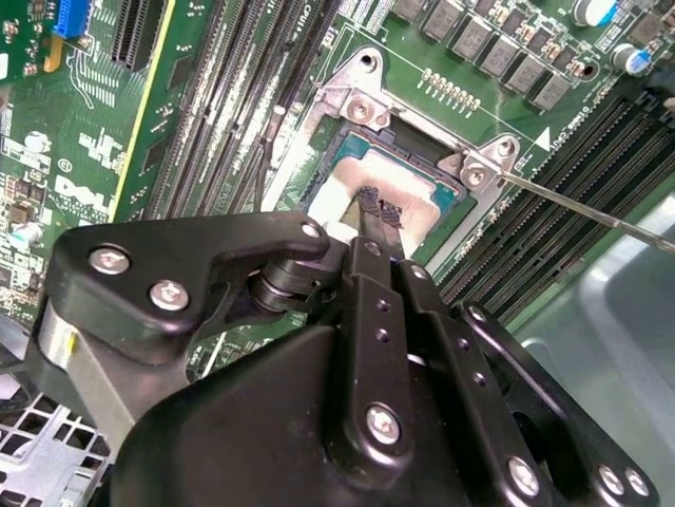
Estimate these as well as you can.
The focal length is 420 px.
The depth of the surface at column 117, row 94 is 5.6 inches.
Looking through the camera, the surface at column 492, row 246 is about 6.5 inches away.
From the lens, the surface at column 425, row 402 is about 3.2 inches away.
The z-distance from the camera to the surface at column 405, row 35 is 5.0 inches.
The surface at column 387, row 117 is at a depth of 5.5 inches.
